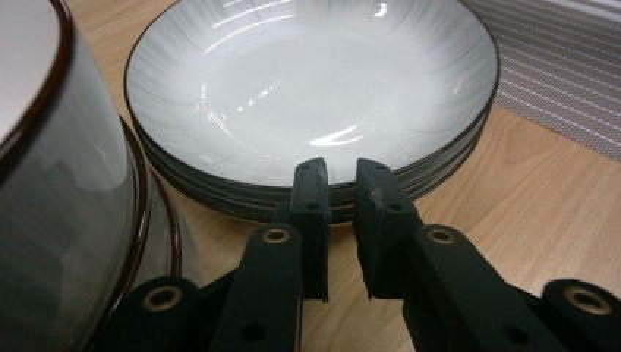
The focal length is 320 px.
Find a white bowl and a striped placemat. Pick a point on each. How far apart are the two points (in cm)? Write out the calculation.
White bowl: at (277, 84), depth: about 19.8 cm
Striped placemat: at (557, 35), depth: about 23.7 cm
Difference across the image: about 21.2 cm
Depth difference = 23.7 - 19.8 = 3.9 cm
Total distance = sqrt(difference across the image^2 + depth difference^2) = sqrt(21.2^2 + 3.9^2) = 21.6 cm
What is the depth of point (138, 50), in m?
0.166
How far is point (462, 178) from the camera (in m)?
0.164
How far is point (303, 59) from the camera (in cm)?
20.9
